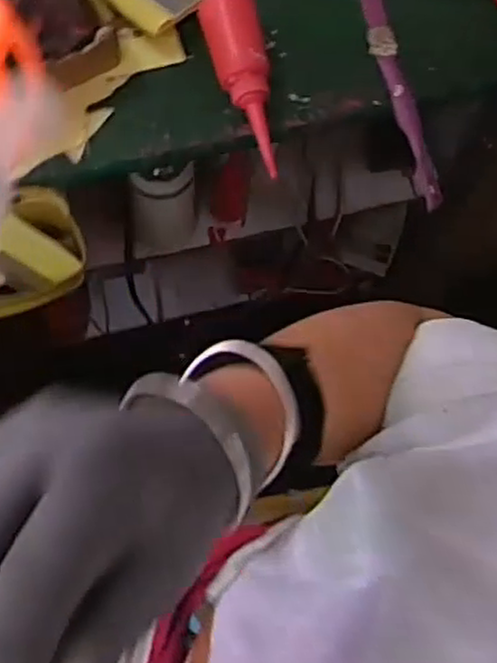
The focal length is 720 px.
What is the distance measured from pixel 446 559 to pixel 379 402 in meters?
0.105

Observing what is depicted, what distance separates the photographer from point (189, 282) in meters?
1.211

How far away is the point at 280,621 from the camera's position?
1.103ft

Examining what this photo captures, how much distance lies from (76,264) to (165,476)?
414 mm

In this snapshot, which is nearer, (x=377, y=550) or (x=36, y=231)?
(x=377, y=550)

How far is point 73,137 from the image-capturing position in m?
0.554

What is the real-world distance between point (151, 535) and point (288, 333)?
0.498 ft

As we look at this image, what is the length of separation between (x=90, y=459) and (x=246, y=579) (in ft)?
0.597

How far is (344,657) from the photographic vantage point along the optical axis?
0.985 ft

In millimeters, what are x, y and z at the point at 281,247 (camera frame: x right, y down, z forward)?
(51, -135, 1145)

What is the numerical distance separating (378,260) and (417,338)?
2.493 feet

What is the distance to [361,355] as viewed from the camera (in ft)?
1.204

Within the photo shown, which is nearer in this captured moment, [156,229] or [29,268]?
[29,268]

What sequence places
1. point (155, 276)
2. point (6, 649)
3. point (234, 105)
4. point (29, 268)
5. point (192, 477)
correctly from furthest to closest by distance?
point (155, 276), point (29, 268), point (234, 105), point (192, 477), point (6, 649)

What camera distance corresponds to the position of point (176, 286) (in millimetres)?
1213

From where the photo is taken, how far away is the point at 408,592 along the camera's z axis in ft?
0.939

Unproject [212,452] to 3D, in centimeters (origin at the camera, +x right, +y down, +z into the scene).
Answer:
(-1.3, 4.2, 26.7)

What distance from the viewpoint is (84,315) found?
1.191m

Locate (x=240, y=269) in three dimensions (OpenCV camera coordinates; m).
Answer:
(-0.013, -0.104, 1.182)

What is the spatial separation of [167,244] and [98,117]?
355 millimetres

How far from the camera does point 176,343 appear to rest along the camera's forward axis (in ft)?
4.295

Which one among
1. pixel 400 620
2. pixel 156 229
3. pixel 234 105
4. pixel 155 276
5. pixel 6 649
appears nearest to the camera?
pixel 6 649

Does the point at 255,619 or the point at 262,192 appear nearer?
the point at 255,619
